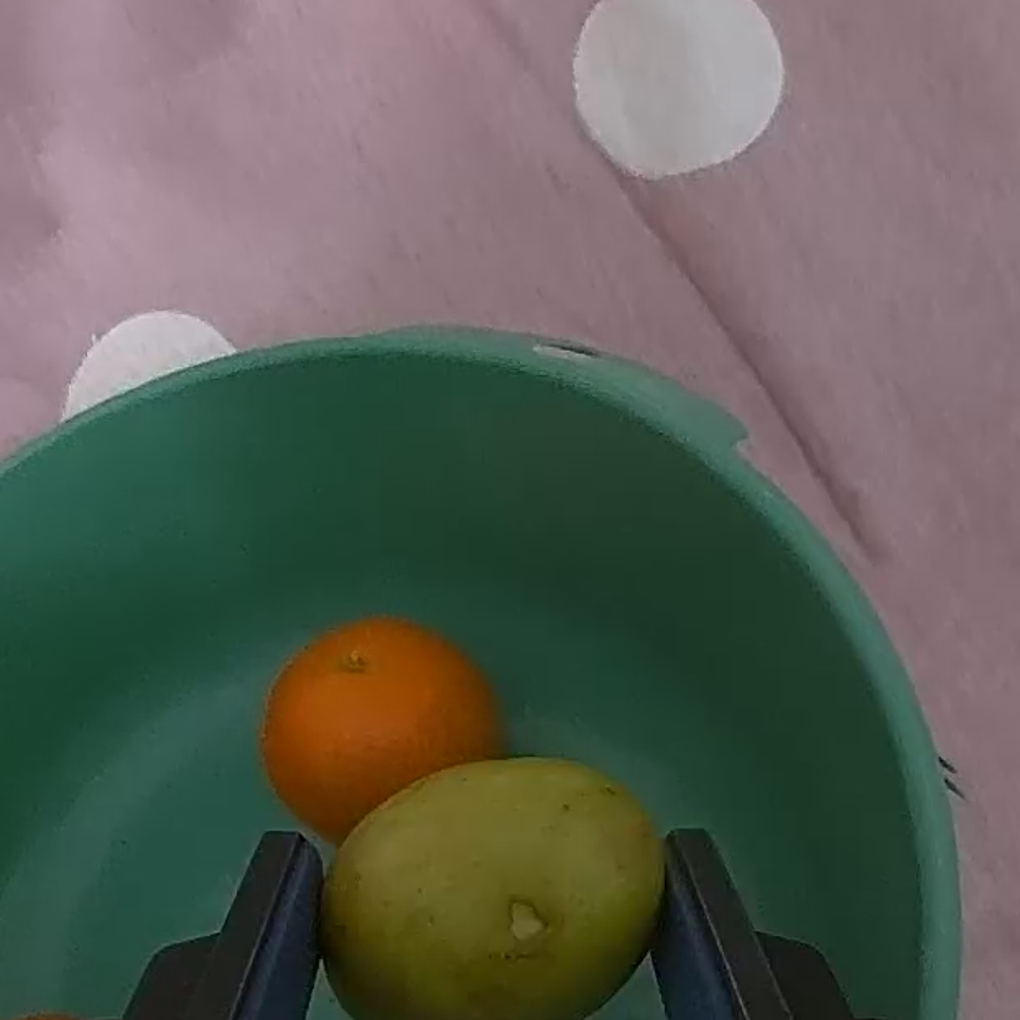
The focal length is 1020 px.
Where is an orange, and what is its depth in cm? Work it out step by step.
Position in the image: (377, 718)
Opposite edges: (265, 772), (471, 662)
Apparent size = sqrt((471 - 265)^2 + (772 - 662)^2) = 234 px
Real size ≈ 4.4 cm
Depth = focal length * real size / apparent size = 1020 * 4.4 / 234 = 19.2 cm
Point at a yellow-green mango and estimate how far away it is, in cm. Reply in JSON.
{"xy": [494, 904], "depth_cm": 9.9}
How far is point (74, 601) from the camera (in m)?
0.203
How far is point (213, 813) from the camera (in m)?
0.216
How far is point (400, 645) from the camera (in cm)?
18.7
